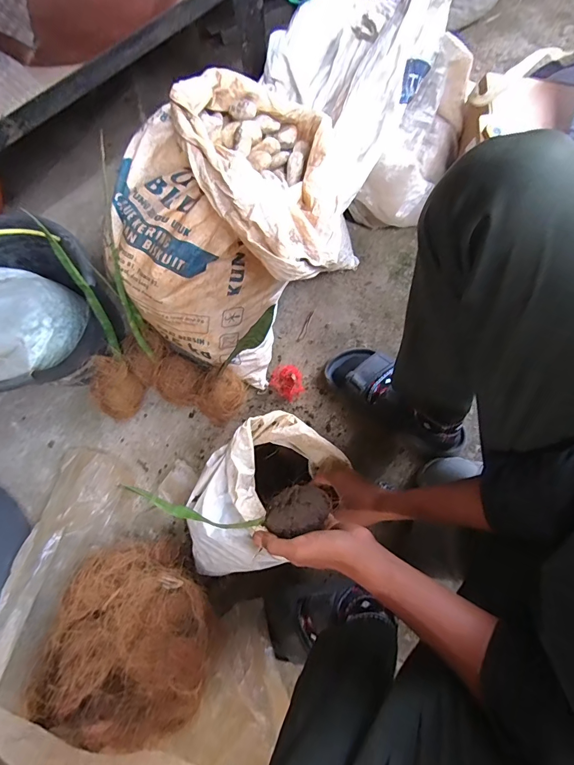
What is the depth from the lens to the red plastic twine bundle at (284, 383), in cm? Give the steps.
Edges: (288, 364), (288, 402)
Real span parallel to the image plane ≈ 7.2 cm
Span in the image = 402 - 364 = 38 px
Focal length ≈ 380 px
Depth = focal length · real span / span in the image = 380 · 7.2 / 38 = 72.0 cm
